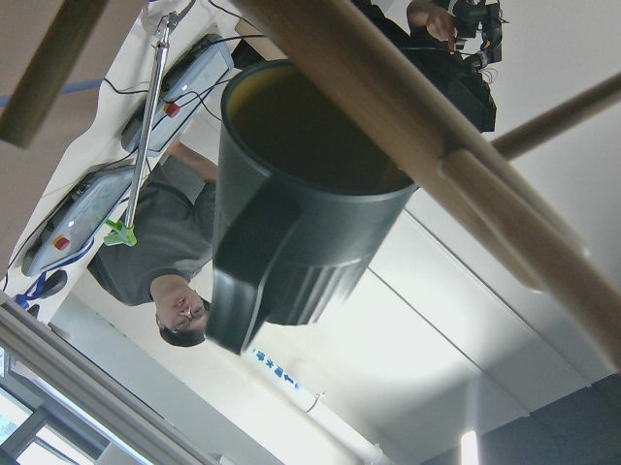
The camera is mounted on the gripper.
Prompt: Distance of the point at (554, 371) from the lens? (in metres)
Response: 2.712

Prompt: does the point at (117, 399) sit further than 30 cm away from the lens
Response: Yes

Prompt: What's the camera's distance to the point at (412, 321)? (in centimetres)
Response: 276.2

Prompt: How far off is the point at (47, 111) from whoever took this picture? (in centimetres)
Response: 13.0

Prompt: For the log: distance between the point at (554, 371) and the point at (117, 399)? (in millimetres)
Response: 2774

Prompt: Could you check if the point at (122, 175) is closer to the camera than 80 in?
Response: Yes

